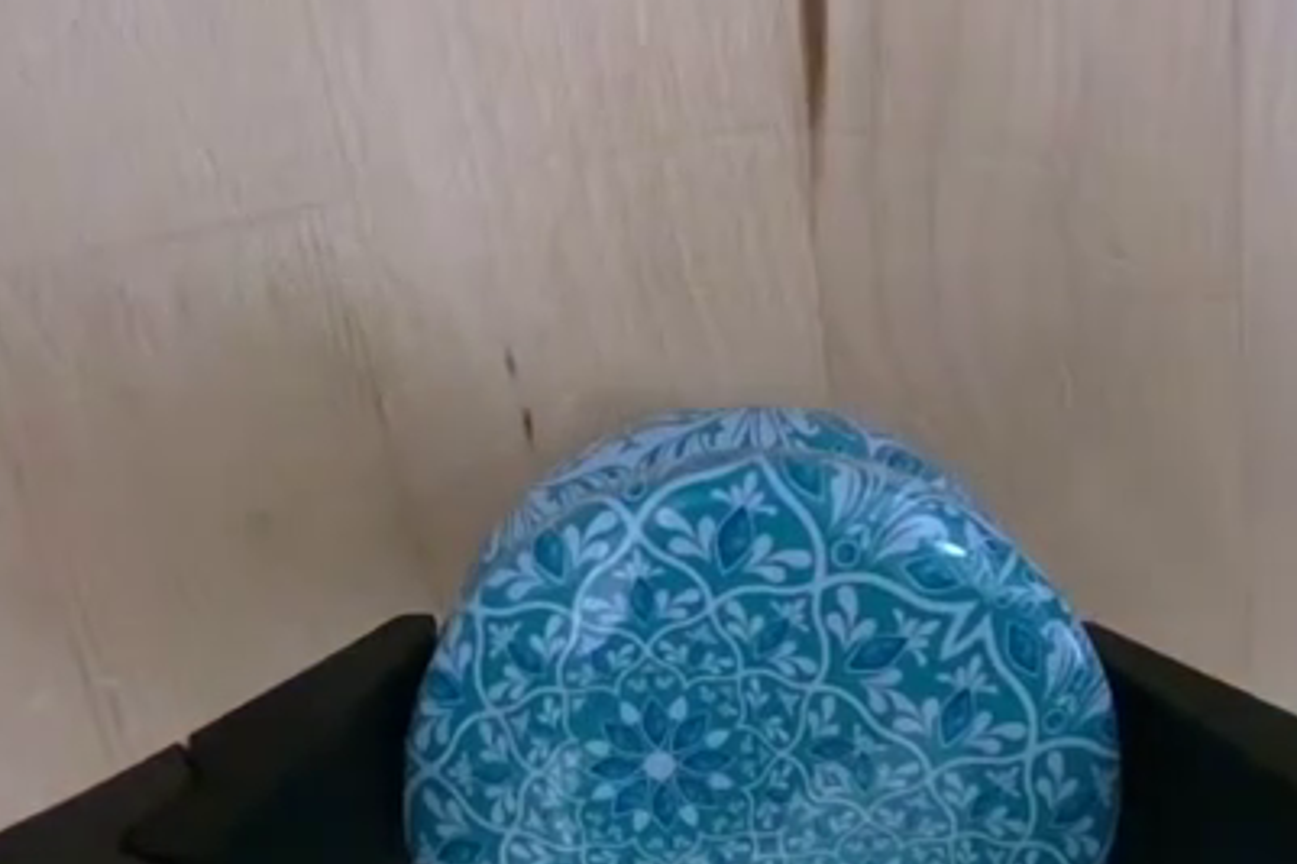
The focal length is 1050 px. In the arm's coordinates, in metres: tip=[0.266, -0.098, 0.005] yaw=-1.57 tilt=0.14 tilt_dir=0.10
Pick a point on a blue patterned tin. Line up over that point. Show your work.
Blue patterned tin: at (768, 729)
Going straight down, the gripper lands at: (740, 664)
Gap right in the image ≈ 0.001 m
Gap up in the image ≈ 0.004 m
Image right, in the arm's axes = (cos(yaw), sin(yaw)) = (cos(-1.57), sin(-1.57)) = (0.001, -1.000)
Image up, in the arm's axes = (-sin(yaw), cos(yaw)) = (1.000, 0.001)
Move = gap right × image right + gap up × image up = 0.001 × (0.001, -1.000) + 0.004 × (1.000, 0.001) = (0.004, -0.001) m
Target = tip + move = (0.266, -0.098) + (0.004, -0.001) = (0.270, -0.099) m
Length of the move = √(0.004² + (-0.001)²) = 0.004 m
Lined up before the move (within 0.02 m)? 0.004 < 0.02, so yes
